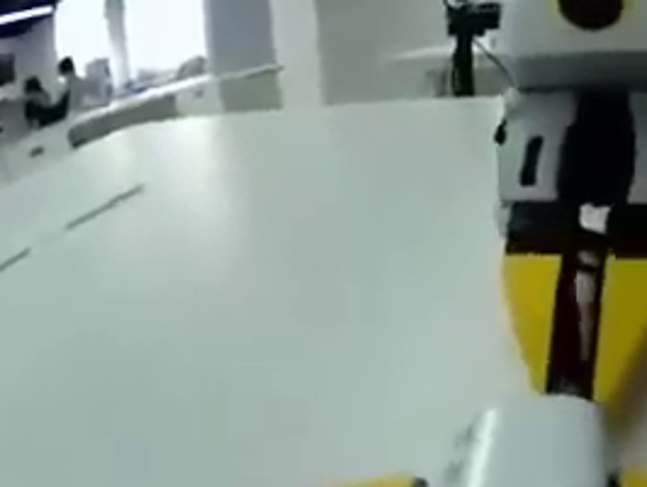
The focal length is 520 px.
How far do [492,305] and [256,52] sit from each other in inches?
174.06

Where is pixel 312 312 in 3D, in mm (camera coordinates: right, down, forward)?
(-6, 32, 241)

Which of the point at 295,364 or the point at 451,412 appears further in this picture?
the point at 295,364

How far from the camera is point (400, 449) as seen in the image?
0.150 m

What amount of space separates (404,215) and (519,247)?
0.185 meters

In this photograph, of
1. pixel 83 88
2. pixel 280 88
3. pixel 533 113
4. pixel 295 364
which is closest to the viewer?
pixel 533 113

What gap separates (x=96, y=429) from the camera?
0.188 metres

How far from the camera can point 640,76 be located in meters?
0.157

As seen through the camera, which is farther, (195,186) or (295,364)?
(195,186)

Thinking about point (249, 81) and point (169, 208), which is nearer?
point (169, 208)

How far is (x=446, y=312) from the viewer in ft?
0.709

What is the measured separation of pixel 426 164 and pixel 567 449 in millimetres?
370

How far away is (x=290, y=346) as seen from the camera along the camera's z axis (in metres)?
0.218

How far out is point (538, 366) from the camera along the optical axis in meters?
0.132

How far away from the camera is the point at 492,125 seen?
22.24 inches

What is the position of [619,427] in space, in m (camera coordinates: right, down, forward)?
(0.087, 0.059, 0.131)

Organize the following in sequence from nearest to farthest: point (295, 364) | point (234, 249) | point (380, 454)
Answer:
point (380, 454) < point (295, 364) < point (234, 249)

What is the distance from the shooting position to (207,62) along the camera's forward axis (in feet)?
14.989

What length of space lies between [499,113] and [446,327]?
510 millimetres

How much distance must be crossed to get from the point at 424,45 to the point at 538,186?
15.842 ft

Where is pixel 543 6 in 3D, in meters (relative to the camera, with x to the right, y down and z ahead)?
(0.074, -0.088, 0.159)

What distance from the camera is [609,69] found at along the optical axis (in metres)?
0.161

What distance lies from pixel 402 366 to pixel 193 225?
0.850 feet
